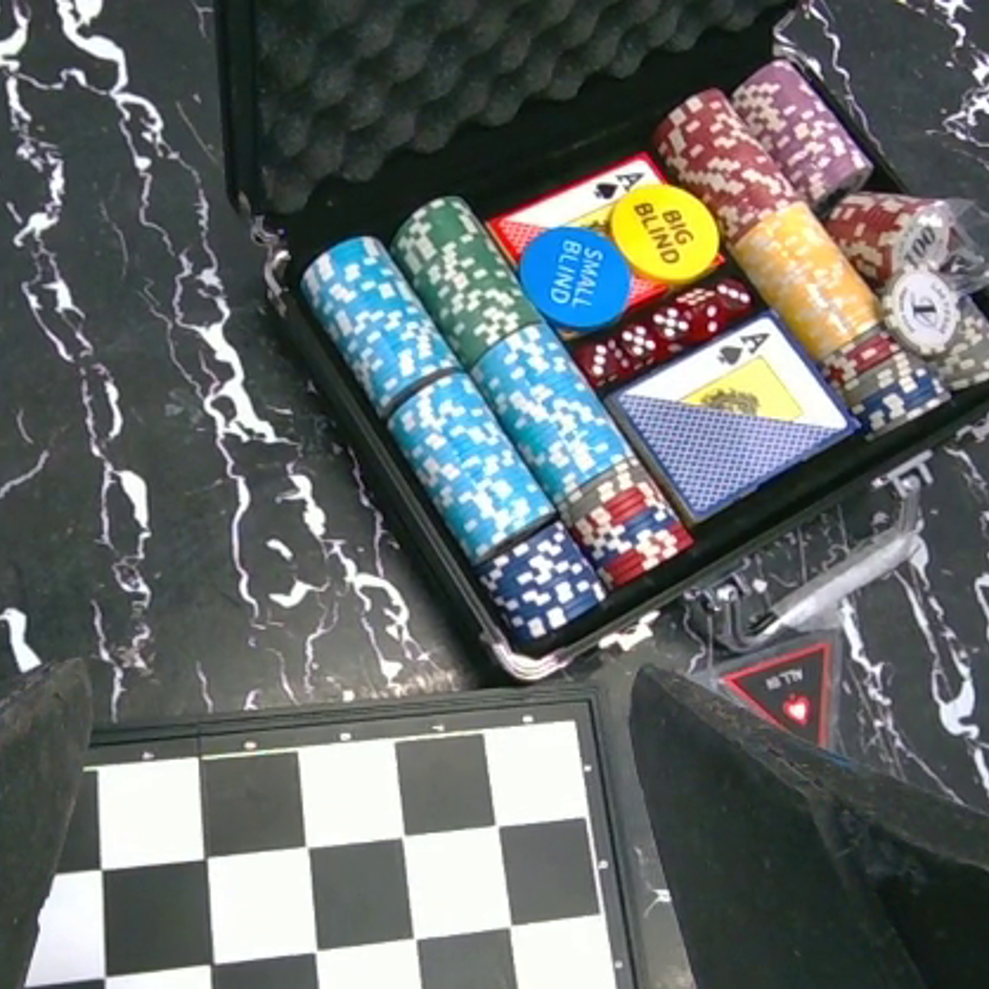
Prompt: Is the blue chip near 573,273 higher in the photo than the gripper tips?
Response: Yes.

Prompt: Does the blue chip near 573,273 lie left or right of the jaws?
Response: Right, no doubt.

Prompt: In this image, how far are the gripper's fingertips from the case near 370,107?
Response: About 28.9 centimetres.

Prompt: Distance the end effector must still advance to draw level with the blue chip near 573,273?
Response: Something like 27.7 centimetres.

